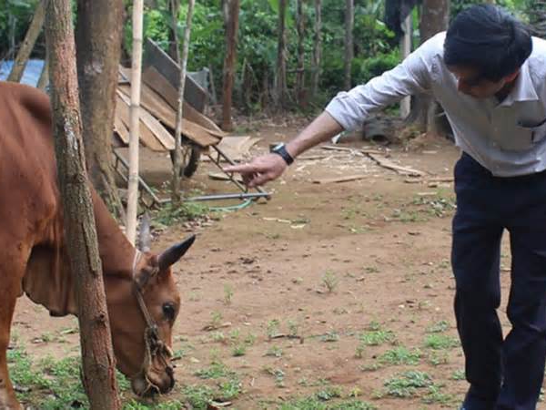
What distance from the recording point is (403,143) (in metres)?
15.9

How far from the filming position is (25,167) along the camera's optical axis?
5.07 metres

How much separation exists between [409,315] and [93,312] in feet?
12.6

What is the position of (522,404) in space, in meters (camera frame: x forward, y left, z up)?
(4.53, -1.05, -0.84)

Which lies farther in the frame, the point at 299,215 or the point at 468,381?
the point at 299,215

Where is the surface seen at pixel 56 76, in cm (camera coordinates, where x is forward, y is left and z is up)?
(350, 70, 42)

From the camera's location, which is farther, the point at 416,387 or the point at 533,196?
the point at 416,387

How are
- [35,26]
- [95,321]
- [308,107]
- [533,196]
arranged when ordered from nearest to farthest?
[95,321], [533,196], [35,26], [308,107]

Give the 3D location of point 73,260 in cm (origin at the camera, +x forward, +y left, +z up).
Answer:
(362, 67, -18)

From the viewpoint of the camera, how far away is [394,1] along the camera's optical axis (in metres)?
17.3

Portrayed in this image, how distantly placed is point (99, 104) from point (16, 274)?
176 inches

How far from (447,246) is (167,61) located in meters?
5.10

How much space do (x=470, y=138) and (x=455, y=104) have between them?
0.54 feet

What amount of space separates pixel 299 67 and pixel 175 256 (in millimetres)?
14619

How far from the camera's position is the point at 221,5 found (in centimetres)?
2002

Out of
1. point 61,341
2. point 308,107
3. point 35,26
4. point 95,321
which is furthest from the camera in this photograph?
point 308,107

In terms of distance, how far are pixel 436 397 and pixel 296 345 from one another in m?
1.33

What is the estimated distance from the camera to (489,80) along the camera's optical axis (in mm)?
4030

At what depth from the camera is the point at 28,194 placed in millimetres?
5047

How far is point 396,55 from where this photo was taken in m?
20.9

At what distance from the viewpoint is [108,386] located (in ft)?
12.1

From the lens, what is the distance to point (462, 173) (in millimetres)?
4635

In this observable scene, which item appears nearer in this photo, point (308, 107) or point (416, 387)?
point (416, 387)
